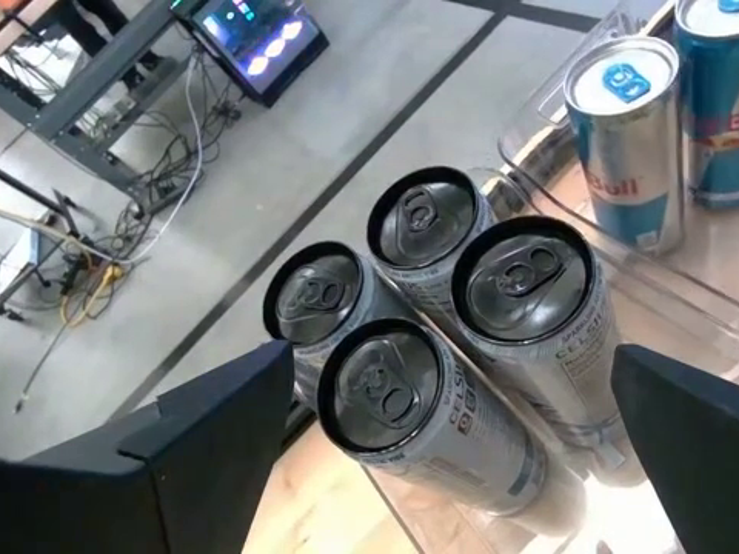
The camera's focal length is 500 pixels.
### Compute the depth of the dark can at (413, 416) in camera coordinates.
17.9 cm, roughly.

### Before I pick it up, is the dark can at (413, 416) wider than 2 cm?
Yes

